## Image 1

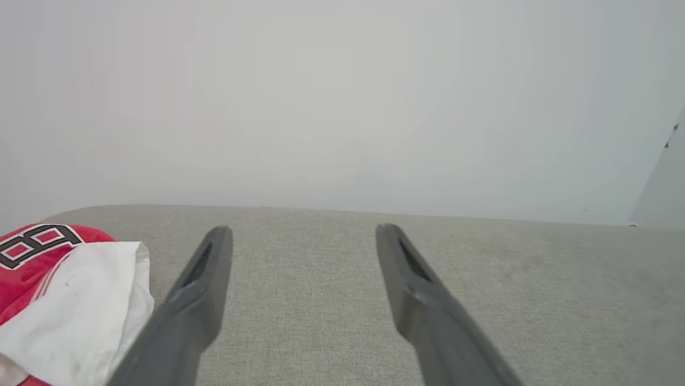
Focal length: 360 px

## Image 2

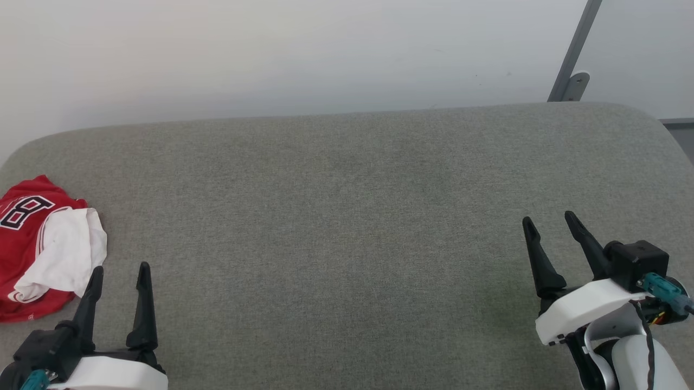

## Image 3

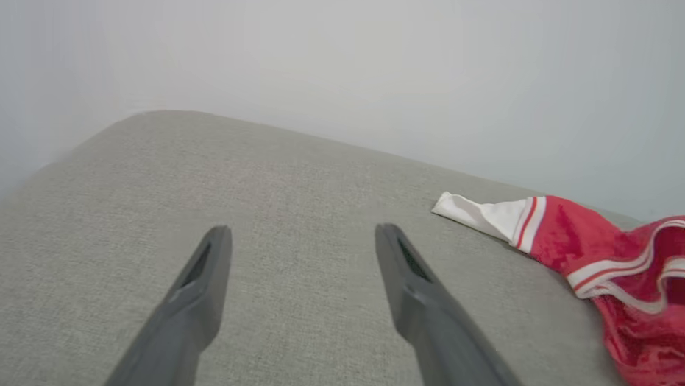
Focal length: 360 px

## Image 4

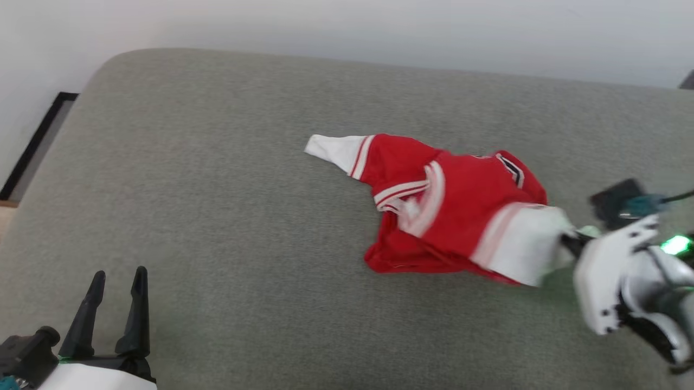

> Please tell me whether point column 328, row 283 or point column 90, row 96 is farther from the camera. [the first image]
point column 90, row 96
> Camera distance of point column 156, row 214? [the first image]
0.404m
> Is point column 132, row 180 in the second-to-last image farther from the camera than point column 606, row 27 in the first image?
no
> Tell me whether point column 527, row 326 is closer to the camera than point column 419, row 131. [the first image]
yes
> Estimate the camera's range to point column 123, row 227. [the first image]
0.378m
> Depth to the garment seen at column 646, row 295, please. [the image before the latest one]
0.281m
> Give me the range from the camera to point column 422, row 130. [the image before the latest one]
0.625m
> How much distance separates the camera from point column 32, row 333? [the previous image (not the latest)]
0.195m
